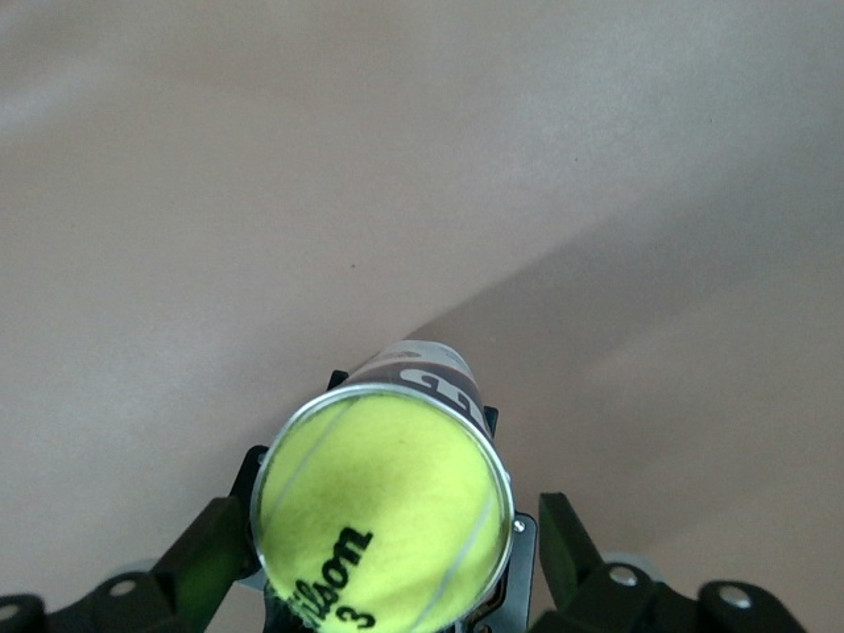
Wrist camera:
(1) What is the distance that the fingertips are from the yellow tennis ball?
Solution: 26 mm
